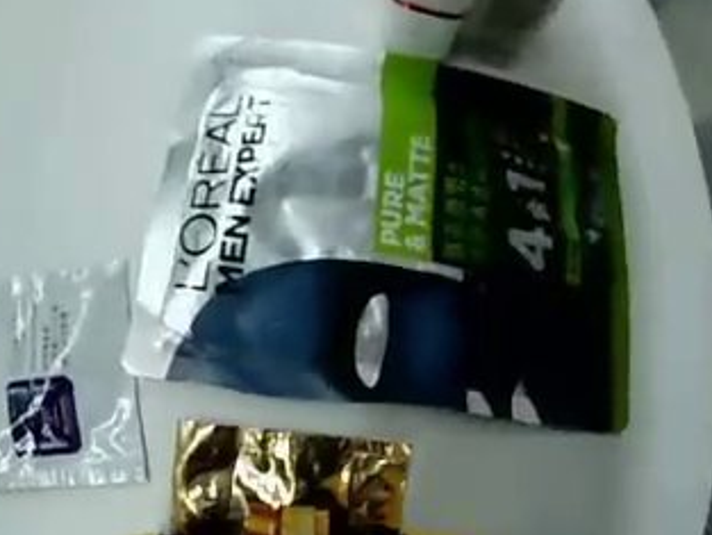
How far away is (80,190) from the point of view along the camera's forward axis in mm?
130

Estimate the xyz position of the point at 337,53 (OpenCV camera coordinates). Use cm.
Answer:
(-0.4, -7.4, 15.6)

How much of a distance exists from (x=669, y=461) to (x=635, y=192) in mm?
100

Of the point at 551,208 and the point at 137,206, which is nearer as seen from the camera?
the point at 137,206

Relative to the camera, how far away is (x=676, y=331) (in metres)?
0.154

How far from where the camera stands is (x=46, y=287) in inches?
4.72

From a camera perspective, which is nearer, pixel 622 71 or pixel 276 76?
pixel 276 76

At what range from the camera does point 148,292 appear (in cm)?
12.4

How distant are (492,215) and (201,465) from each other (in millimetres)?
112

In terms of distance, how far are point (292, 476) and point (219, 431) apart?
0.023 m

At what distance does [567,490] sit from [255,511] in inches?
3.79

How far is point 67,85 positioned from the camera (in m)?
0.140

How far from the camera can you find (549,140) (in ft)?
0.526

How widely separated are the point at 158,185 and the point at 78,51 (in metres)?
0.071

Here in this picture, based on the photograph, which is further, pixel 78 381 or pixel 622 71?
pixel 622 71

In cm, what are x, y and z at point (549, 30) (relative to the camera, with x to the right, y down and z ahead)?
(8.9, -10.6, 18.4)

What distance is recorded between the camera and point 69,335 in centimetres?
11.7

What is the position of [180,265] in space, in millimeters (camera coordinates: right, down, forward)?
(-48, -1, 128)

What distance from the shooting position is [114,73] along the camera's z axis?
14.3 centimetres

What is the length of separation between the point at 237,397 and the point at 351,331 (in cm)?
3.5

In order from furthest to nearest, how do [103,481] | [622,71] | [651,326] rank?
1. [622,71]
2. [651,326]
3. [103,481]

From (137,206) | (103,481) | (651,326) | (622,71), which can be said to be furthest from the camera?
(622,71)

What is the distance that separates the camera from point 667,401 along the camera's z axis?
0.146 meters
